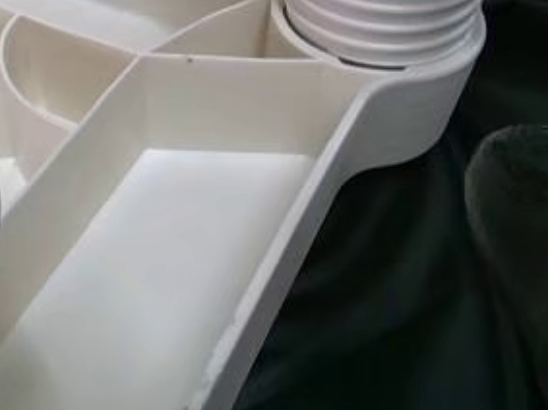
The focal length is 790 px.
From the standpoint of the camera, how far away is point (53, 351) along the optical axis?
0.150 m

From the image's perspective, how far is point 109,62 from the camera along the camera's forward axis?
17.8cm

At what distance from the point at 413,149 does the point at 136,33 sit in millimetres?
84

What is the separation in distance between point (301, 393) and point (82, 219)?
0.193 ft

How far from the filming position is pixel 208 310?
15.8cm

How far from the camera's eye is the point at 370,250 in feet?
0.644

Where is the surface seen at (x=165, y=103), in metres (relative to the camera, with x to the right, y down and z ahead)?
(-0.024, -0.023, 0.175)

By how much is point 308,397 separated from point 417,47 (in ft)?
0.260

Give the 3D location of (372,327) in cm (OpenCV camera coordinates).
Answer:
(2.1, 2.7, 18.4)

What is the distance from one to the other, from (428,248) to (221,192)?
0.055 meters

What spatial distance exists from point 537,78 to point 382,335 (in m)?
0.103

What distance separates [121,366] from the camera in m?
0.149

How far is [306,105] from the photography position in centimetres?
17.9

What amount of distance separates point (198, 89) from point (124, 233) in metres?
0.036

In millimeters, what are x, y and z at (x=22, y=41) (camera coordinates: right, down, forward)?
(-61, -39, 181)

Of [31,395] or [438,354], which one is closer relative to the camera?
[31,395]

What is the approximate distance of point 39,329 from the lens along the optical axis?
0.498 ft

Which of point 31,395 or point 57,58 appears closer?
point 31,395

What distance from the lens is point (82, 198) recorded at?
16.3cm

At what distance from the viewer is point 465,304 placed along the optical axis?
0.626 ft
